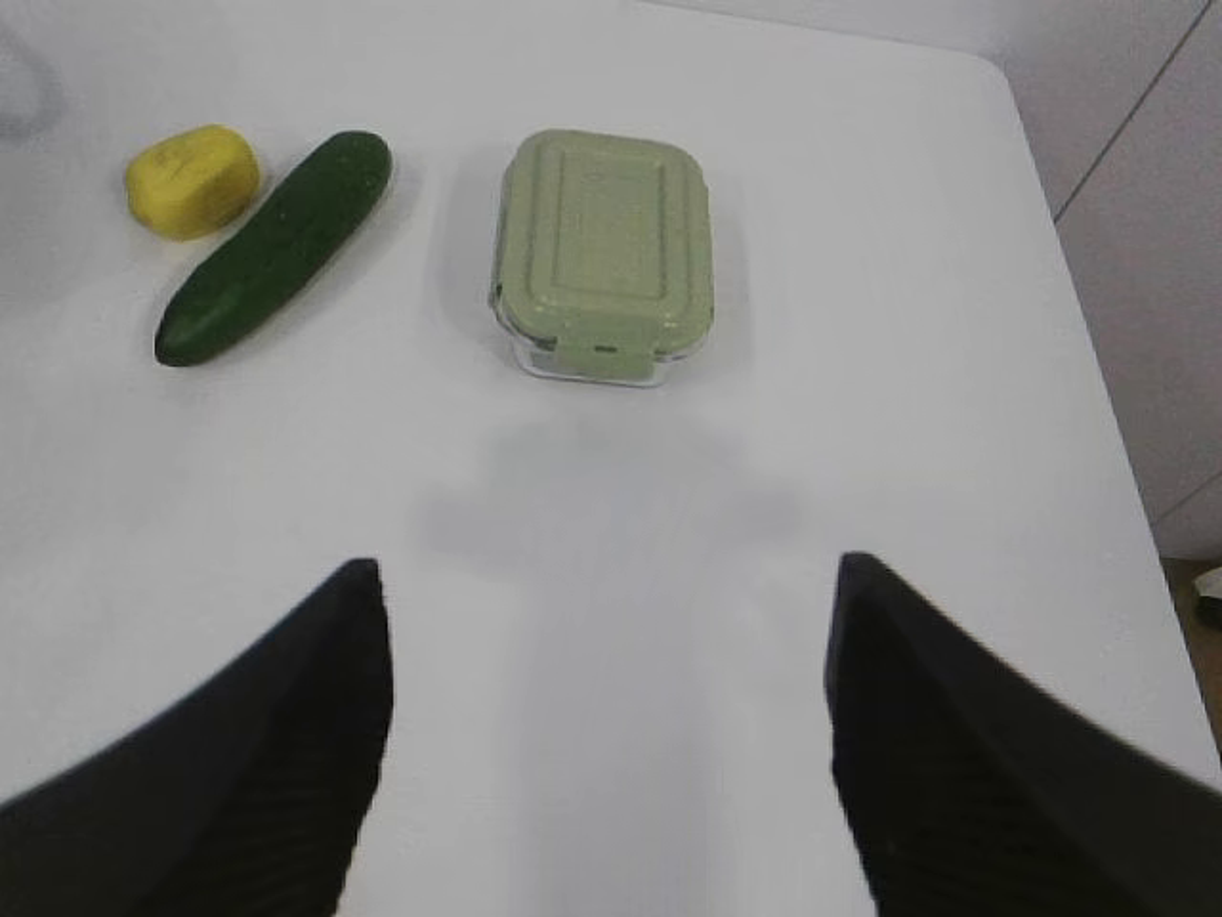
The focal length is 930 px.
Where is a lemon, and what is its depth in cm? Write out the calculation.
Pixel: (193, 182)
Edges: (128, 206), (258, 163)
Size in pixels = sqrt((258 - 128)^2 + (206 - 163)^2) = 137 px
True size: about 6.7 cm
Distance = focal length * true size / size in pixels = 930 * 6.7 / 137 = 45.5 cm
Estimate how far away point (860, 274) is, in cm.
55.1
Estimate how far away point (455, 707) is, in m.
0.39
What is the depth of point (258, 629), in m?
0.40
